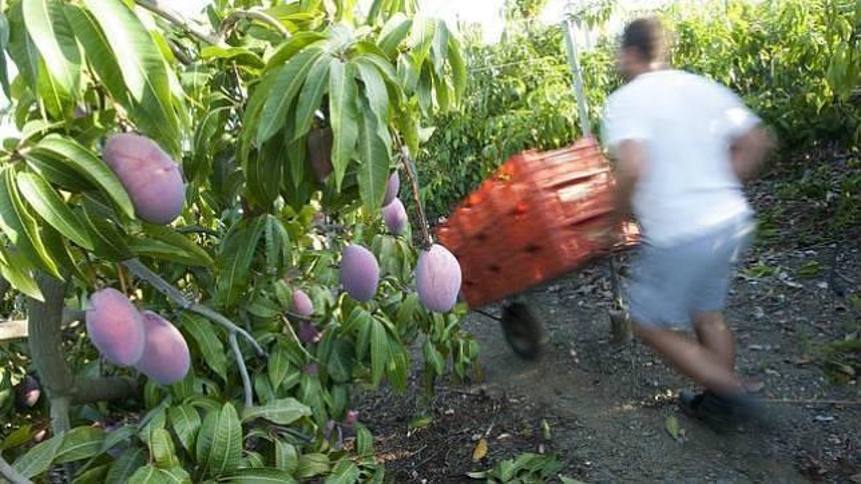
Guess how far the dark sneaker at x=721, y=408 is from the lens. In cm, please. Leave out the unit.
422.9
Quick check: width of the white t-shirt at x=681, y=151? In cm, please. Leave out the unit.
58.0
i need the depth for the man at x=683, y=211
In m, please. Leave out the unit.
4.091
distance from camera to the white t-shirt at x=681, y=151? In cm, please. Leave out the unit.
409.8
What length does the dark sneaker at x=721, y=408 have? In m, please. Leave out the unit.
0.338
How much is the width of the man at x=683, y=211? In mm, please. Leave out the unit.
503
